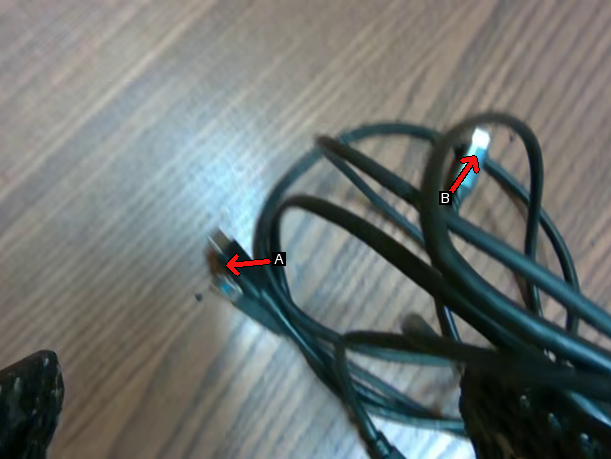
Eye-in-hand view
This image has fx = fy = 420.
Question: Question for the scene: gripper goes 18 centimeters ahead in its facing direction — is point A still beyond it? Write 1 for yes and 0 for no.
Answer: 0

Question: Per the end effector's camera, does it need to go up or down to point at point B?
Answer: up

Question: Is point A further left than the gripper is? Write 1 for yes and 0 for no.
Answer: 1

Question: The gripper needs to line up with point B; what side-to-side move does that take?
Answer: 10.0 centimeters right

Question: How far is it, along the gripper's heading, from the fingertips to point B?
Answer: roughly 12.3 centimeters

